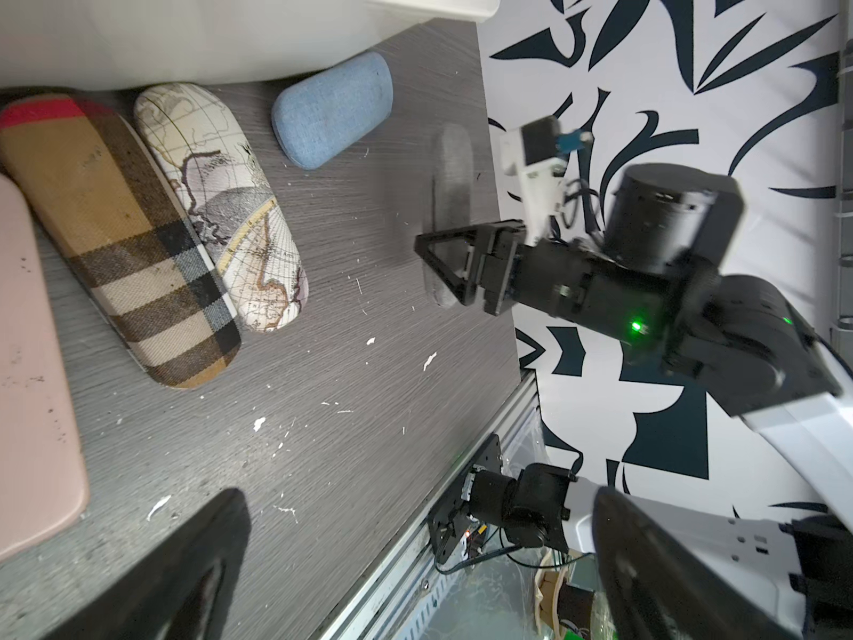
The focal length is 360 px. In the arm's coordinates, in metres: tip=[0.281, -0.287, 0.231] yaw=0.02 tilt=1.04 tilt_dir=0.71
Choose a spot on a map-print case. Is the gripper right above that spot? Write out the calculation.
Map-print case: at (221, 204)
Spot straight below the gripper: (142, 420)
Error right in the picture: about 0.020 m
Error up in the picture: about 0.127 m
Picture right, in the arm's axes = (cos(yaw), sin(yaw)) = (cos(0.02), sin(0.02)) = (1.000, 0.020)
Picture up, in the arm's axes = (-sin(yaw), cos(yaw)) = (-0.020, 1.000)
Move = error right * picture right + error up * picture up = 0.020 * (1.000, 0.020) + 0.127 * (-0.020, 1.000) = (0.017, 0.127) m
Goal = tip + move = (0.281, -0.287) + (0.017, 0.127) = (0.298, -0.160) m
Distance to move = sqrt(0.017^2 + 0.127^2) = 0.128 m
Lined up (within 0.02 m)? 0.128 >= 0.02, so no
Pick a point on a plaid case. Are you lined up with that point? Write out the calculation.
Plaid case: at (122, 238)
Spot straight below the gripper: (142, 420)
Error right in the picture: about -0.028 m
Error up in the picture: about 0.094 m
Picture right, in the arm's axes = (cos(yaw), sin(yaw)) = (cos(0.02), sin(0.02)) = (1.000, 0.020)
Picture up, in the arm's axes = (-sin(yaw), cos(yaw)) = (-0.020, 1.000)
Move = error right * picture right + error up * picture up = -0.028 * (1.000, 0.020) + 0.094 * (-0.020, 1.000) = (-0.030, 0.093) m
Goal = tip + move = (0.281, -0.287) + (-0.030, 0.093) = (0.251, -0.194) m
Distance to move = sqrt((-0.030)^2 + 0.093^2) = 0.098 m
Lined up (within 0.02 m)? 0.098 >= 0.02, so no
